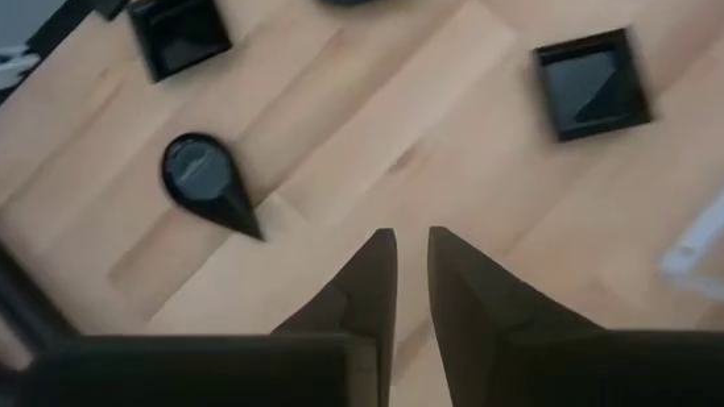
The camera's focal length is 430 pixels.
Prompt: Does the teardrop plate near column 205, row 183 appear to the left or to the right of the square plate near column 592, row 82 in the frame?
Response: left

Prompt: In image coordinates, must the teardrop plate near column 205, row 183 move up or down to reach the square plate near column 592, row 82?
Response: up

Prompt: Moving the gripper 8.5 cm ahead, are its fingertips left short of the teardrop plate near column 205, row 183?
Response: yes

